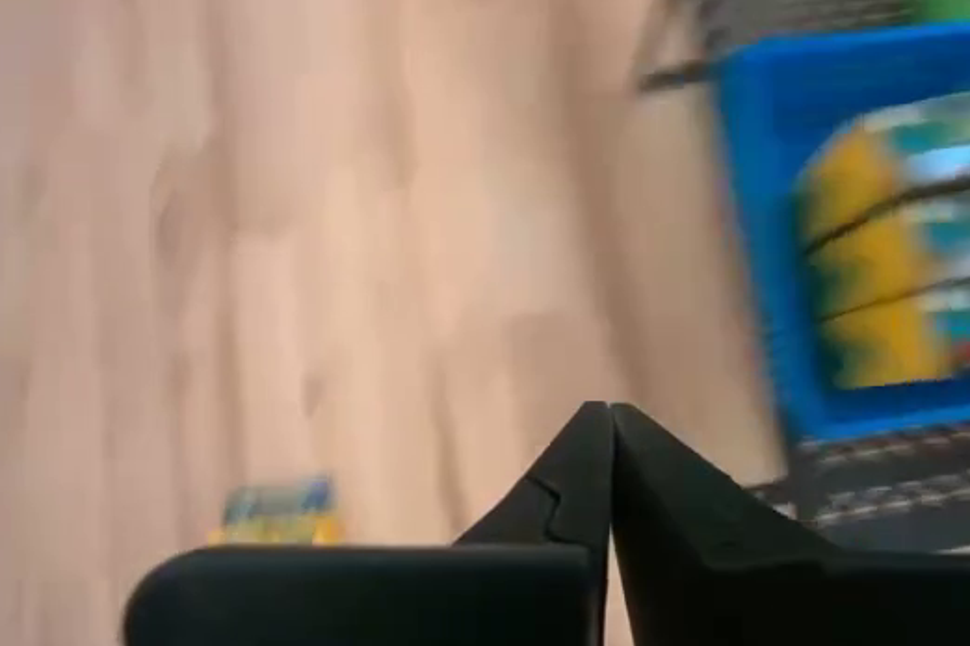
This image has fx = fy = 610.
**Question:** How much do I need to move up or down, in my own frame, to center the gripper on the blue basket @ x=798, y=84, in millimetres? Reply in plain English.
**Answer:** In end-effector coordinates, the vertical delta from the gripper's pointing axis to the blue basket @ x=798, y=84 is 62 millimeters up.

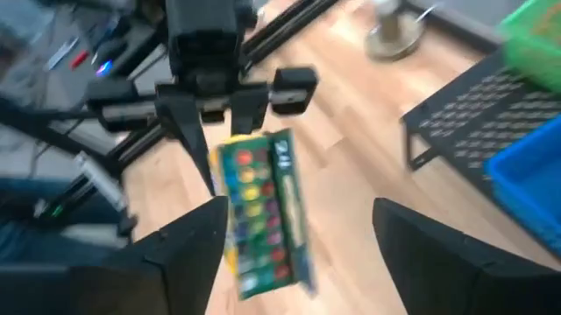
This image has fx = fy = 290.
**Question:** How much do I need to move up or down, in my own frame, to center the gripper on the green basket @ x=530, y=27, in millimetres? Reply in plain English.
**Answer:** In end-effector coordinates, the vertical delta from the gripper's pointing axis to the green basket @ x=530, y=27 is 79 millimeters up.

